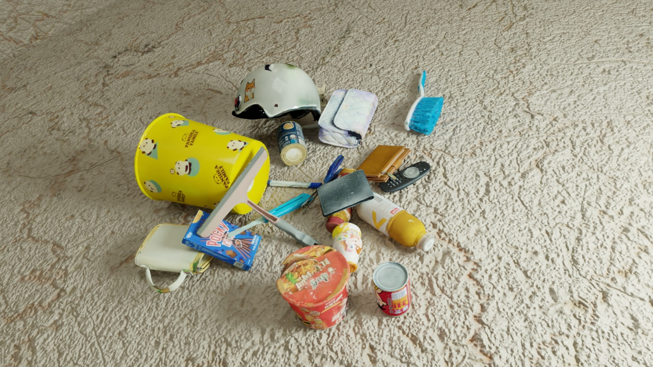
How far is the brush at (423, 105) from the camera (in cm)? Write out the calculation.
Edge pixels: (426, 71), (405, 129)
True span parallel to the image plane ≈ 17.6 cm
Apparent span = √((426 − 405)² + (129 − 71)²) = 62 px
Focal length ≈ 470 px
Depth = focal length × true span ÷ apparent span = 470 × 17.6 ÷ 62 = 133.4 cm
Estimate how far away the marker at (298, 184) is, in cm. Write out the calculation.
Edge pixels: (267, 183), (321, 185)
True span parallel to the image plane ≈ 13.7 cm
Apparent span = √((321 − 267)² + (185 − 183)²) = 54 px
Depth = focal length × true span ÷ apparent span = 470 × 13.7 ÷ 54 = 119.2 cm
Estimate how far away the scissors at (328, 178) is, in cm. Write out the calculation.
Edge pixels: (344, 156), (307, 209)
True span parallel to the image plane ≈ 15.5 cm
Apparent span = √((344 − 307)² + (209 − 156)²) = 65 px
Depth = focal length × true span ÷ apparent span = 470 × 15.5 ÷ 65 = 112.1 cm
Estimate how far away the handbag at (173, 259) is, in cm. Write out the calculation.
Edge pixels: (135, 260), (189, 225)
True span parallel to the image plane ≈ 14.4 cm
Apparent span = √((189 − 135)² + (260 − 225)²) = 64 px
Depth = focal length × true span ÷ apparent span = 470 × 14.4 ÷ 64 = 105.8 cm
